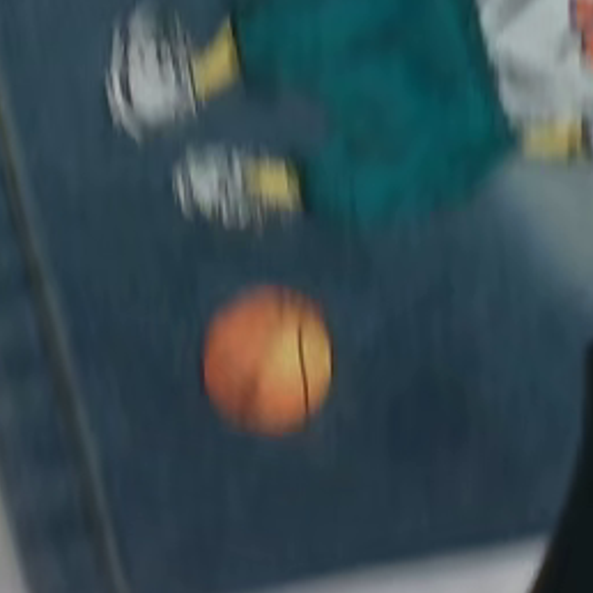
Question: How about the basketball, does it exceed 4cm across?
Answer: no

Question: Estimate the distance between the camera and the basketball. Reply in plain English.
Answer: Its depth is about 25.6cm.

